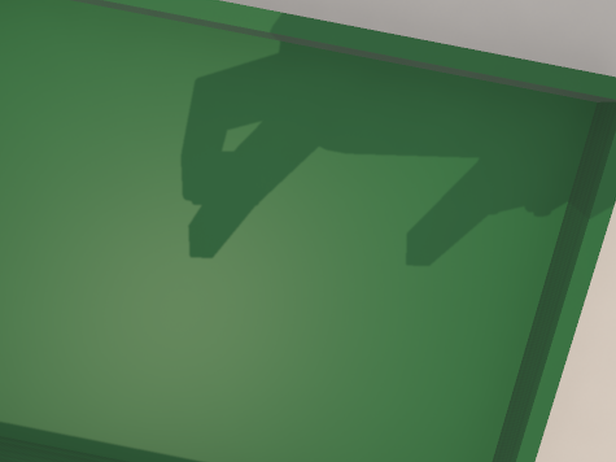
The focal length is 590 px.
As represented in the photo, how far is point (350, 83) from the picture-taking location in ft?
0.57

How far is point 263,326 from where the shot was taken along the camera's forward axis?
19.0 centimetres

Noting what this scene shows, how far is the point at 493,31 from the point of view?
0.17 m

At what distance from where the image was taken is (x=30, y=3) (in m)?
0.17

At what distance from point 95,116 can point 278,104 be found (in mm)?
56

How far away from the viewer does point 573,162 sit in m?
0.18

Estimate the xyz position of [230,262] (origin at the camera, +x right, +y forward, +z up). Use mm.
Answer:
(-25, 186, -10)

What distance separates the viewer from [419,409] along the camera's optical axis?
0.19 meters

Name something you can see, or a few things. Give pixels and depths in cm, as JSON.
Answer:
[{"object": "tray", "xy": [226, 252], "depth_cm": 18.6}]

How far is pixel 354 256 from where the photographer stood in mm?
185

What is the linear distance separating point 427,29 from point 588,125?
5.5 centimetres

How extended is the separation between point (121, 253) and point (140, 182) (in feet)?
0.08

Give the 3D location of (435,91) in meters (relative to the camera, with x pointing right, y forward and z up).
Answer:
(0.037, 0.175, 0.041)

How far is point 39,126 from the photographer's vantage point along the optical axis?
0.588 ft
